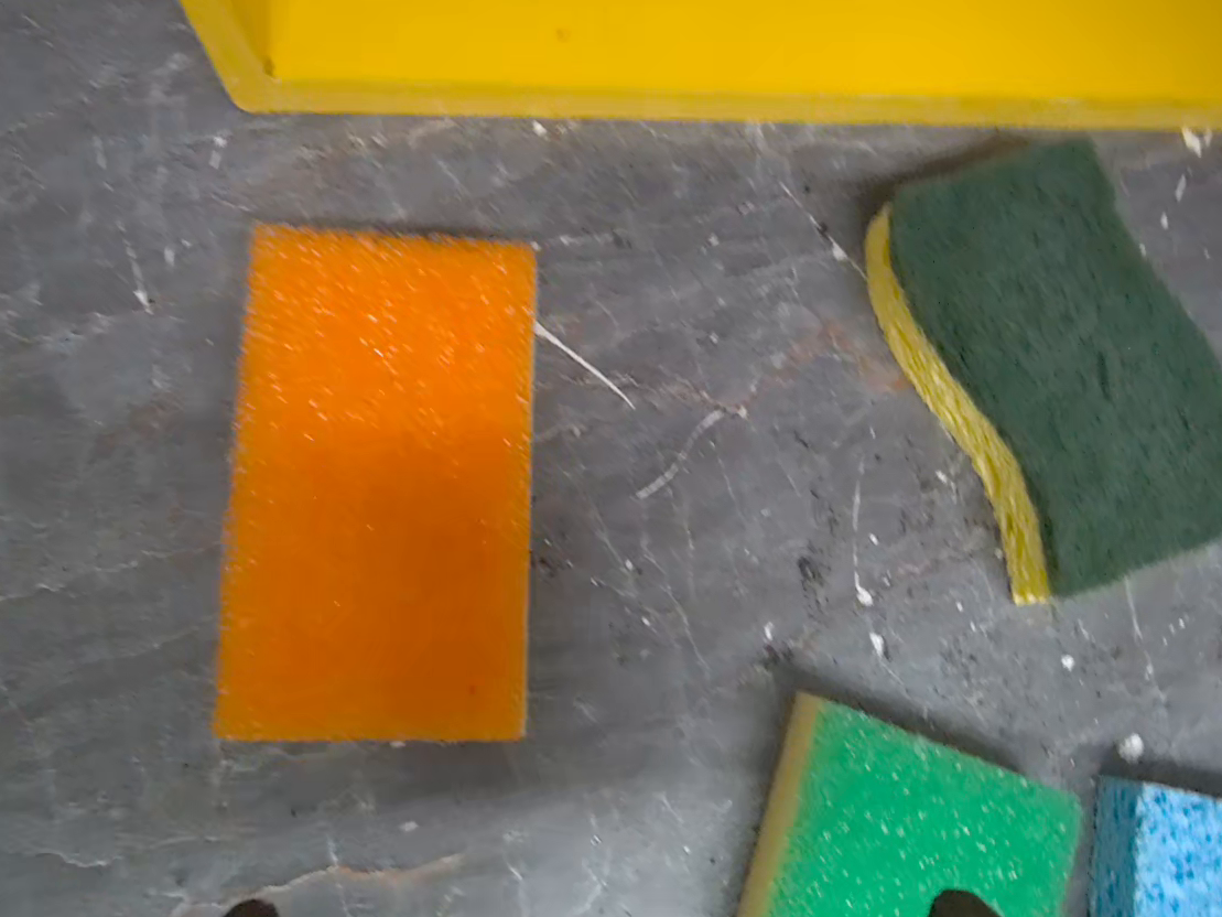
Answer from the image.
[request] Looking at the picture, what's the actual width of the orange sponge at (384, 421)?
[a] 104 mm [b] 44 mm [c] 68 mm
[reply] c
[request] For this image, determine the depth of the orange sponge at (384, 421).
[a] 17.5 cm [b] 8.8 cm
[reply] a
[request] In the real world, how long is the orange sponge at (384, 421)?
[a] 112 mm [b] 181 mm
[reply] a
